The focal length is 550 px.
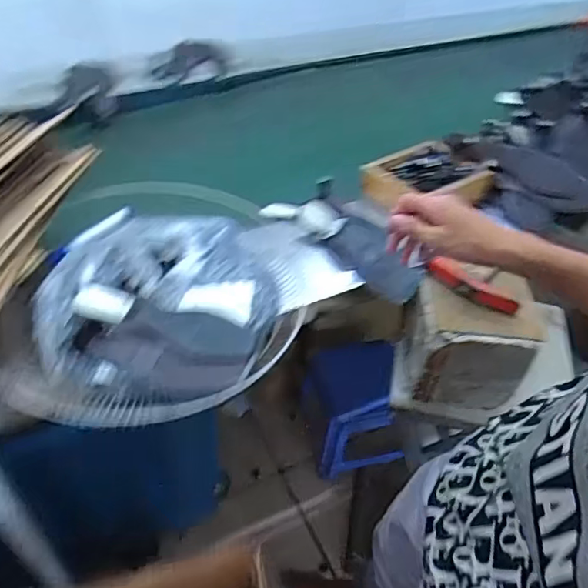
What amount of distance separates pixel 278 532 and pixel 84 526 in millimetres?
458

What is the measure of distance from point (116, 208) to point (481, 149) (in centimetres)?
64.2

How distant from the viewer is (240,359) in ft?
2.093

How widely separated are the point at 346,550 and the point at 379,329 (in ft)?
1.947

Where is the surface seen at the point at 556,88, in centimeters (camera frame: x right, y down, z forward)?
(50.8, -39.7, 106.4)

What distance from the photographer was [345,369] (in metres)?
1.601

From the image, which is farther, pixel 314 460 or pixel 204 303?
pixel 314 460

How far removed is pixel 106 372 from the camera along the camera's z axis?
25.42 inches

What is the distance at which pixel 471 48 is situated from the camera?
169.0 centimetres

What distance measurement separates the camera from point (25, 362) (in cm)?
69.9

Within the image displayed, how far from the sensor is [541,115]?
1.043 meters

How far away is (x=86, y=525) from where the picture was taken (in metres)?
1.291

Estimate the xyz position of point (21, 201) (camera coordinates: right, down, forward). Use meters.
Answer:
(-0.384, -0.131, 0.776)

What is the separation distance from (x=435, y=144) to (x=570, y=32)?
1.157m

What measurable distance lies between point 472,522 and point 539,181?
2.568ft

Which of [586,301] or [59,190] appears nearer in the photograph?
[586,301]

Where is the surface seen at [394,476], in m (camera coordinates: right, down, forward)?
(0.261, 0.474, 1.428)

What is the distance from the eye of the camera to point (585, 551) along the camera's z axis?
269 millimetres

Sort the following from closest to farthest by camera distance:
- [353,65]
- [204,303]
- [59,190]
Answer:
[204,303] → [59,190] → [353,65]

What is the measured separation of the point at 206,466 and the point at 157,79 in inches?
38.96

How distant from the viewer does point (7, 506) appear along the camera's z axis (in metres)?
0.718

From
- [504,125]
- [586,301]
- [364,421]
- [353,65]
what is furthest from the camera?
[353,65]

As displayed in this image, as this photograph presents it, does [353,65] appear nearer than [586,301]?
No
